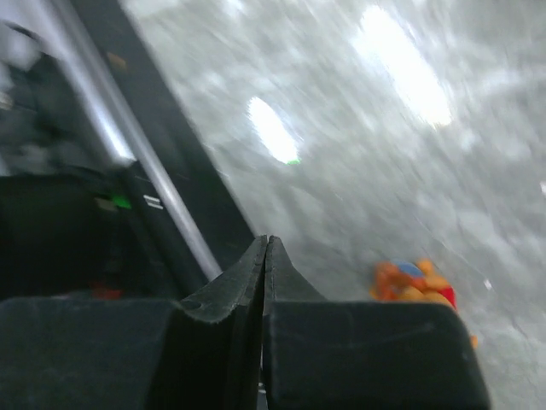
Input: Is it pixel <328, 53> or pixel <91, 132> that's closer to the camera? Reply in plain English.
Output: The closer one is pixel <328, 53>.
Input: Say the depth of pixel <452, 249>. Report lengths in centimetres. No need to be exact. Reply in plain English.
Output: 14 centimetres from the camera.
Input: For pixel <182, 271> and pixel <56, 391>, which is farther from the camera? Reply in plain English.
Output: Looks like pixel <182, 271>.
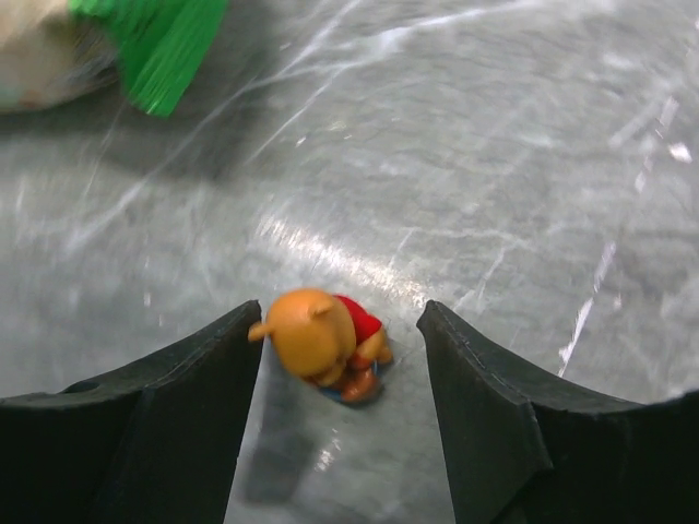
Input: Is it pixel <414, 251> or pixel <365, 34> that's closer to the camera? Reply in plain English.
Output: The closer one is pixel <414, 251>.
Input: Say the depth of pixel <370, 361>. Report lengths in centimetres. No need to be exact. Reply in plain English.
Output: 13 centimetres from the camera.
Input: For pixel <367, 504> and pixel <4, 255>, which is farther from the camera? Reply in plain English.
Output: Looks like pixel <4, 255>.
